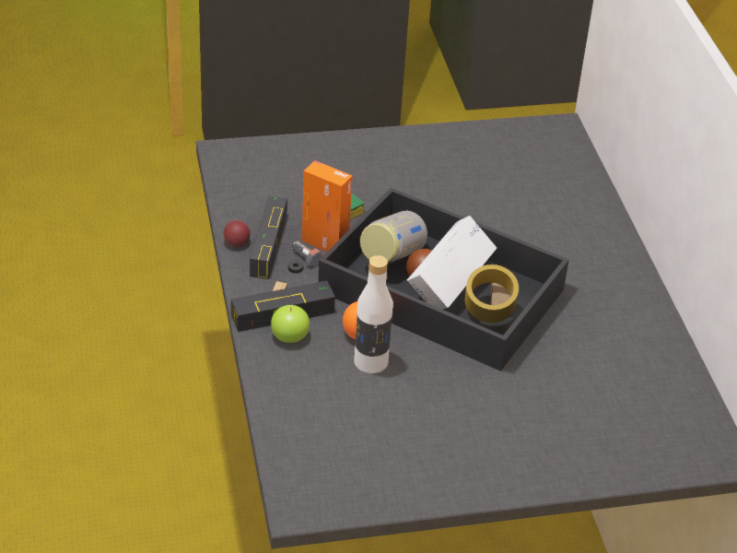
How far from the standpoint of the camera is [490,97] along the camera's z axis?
4640 mm

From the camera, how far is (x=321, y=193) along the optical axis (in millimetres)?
2865

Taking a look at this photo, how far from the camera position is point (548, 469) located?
2557 mm

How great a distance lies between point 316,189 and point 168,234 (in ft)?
4.447

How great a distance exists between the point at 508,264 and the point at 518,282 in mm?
44

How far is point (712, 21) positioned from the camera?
5117 millimetres

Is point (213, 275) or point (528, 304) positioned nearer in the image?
point (528, 304)

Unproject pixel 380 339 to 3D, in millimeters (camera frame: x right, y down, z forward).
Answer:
(21, 108, 2657)

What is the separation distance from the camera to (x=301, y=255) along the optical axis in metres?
2.922

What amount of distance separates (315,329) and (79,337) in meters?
1.218

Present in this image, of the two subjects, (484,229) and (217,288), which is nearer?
(484,229)

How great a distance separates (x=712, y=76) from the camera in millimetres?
2622

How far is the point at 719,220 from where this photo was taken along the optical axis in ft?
8.679

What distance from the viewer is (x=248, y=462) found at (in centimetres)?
355.0

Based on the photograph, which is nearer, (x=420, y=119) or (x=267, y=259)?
(x=267, y=259)

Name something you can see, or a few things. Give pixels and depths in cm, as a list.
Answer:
- ball (236, 233): 291.0 cm
- box (325, 205): 287.9 cm

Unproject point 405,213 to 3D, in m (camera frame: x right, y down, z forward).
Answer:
(0.070, -0.118, 2.910)

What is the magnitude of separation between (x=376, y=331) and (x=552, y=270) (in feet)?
1.365
